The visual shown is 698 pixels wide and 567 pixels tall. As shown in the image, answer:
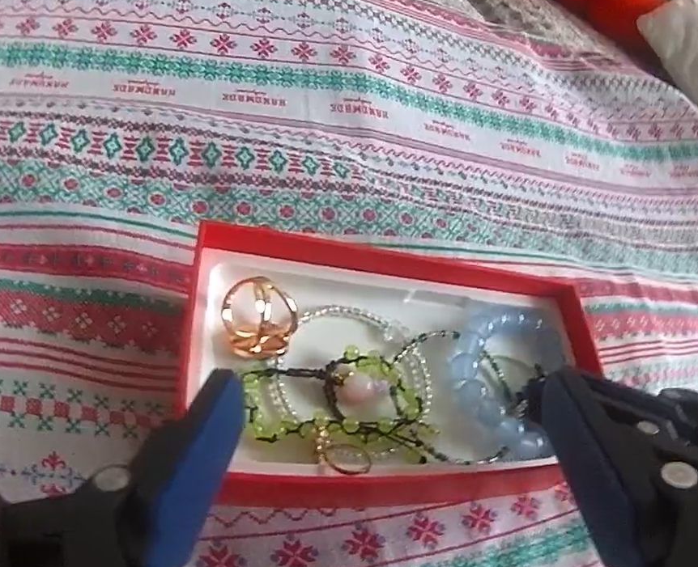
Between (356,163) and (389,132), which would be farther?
(389,132)

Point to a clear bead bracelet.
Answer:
(360, 319)

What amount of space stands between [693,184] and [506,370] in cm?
37.9

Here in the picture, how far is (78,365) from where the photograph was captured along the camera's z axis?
0.17 m

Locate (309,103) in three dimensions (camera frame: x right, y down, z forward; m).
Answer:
(-0.027, -0.116, 0.310)

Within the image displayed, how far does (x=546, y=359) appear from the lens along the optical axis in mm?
218

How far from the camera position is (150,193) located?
0.22 m

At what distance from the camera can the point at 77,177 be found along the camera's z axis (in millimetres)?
207

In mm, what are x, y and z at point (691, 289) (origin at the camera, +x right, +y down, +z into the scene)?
(298, 9, 363)

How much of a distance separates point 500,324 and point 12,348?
0.683 feet

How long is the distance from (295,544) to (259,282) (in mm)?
103

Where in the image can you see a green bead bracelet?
[344, 410]

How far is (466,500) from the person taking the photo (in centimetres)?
20.6

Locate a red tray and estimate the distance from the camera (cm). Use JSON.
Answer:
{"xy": [380, 261], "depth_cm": 20.3}

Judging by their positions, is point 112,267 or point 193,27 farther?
point 193,27

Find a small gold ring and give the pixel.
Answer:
(350, 459)

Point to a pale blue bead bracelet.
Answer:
[498, 382]

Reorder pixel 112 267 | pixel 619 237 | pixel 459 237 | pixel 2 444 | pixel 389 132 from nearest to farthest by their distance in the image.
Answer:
pixel 2 444 → pixel 112 267 → pixel 459 237 → pixel 389 132 → pixel 619 237

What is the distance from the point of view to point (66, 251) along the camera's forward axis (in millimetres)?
194

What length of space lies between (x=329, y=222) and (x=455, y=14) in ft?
0.97

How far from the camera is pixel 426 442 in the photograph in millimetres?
178

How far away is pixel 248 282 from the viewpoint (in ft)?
0.61
